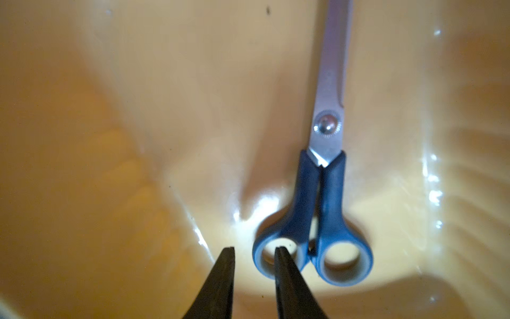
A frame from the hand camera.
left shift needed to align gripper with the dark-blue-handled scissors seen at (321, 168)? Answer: no
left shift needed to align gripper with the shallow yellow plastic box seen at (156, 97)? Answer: yes
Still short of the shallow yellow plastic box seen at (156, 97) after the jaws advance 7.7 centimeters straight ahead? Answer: no
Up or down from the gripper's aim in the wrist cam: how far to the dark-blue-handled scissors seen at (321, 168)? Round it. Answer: up: 4 centimeters
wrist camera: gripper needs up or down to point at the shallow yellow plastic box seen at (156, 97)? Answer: up
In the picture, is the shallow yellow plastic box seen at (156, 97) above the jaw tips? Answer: yes
